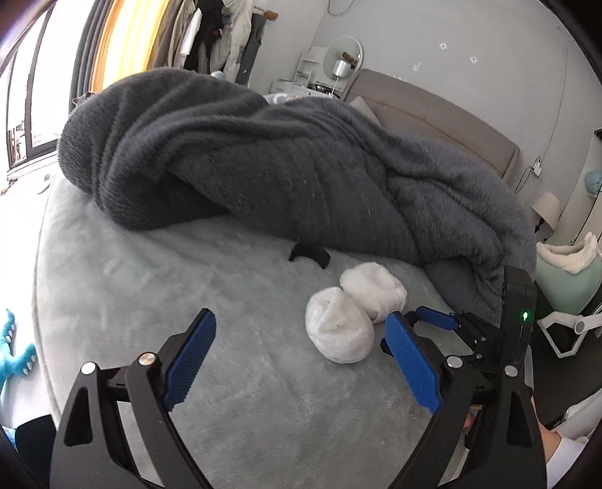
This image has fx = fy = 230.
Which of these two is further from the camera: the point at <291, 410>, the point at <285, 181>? The point at <285, 181> is the farther one.
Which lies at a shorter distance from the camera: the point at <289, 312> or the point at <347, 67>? the point at <289, 312>
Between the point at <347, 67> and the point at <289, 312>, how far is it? About 225.4 centimetres apart.
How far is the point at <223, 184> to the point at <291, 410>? It's about 21.5 centimetres.
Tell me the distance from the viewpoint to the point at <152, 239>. About 23.2 centimetres from the camera.
